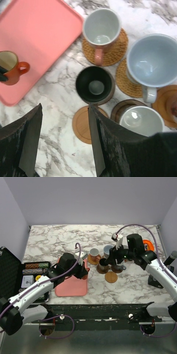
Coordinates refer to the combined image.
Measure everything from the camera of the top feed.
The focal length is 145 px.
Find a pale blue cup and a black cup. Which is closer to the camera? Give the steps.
Pale blue cup: at (155, 60), depth ≈ 27.1 cm
Black cup: at (95, 85), depth ≈ 34.0 cm
Depths: 27.1 < 34.0
Closer: pale blue cup
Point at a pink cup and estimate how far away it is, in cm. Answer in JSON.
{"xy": [101, 27], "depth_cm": 29.8}
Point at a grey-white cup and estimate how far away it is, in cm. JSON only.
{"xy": [140, 119], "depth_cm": 28.9}
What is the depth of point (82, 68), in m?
0.358
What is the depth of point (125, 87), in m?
0.328
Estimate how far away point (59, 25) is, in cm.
37.4
